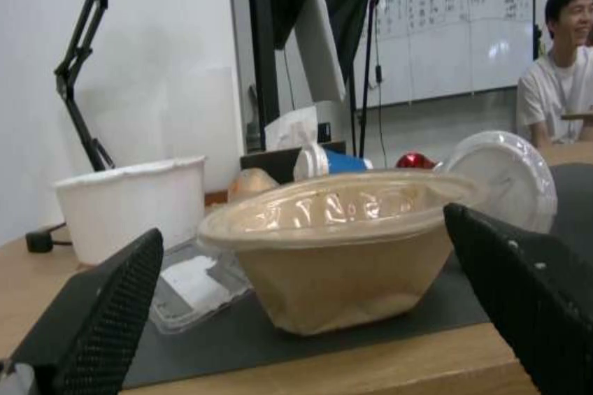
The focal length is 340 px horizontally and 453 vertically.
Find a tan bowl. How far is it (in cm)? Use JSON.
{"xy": [343, 249], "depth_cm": 19.7}
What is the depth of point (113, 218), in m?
0.441
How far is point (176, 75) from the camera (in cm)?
79.4
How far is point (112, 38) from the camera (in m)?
0.772
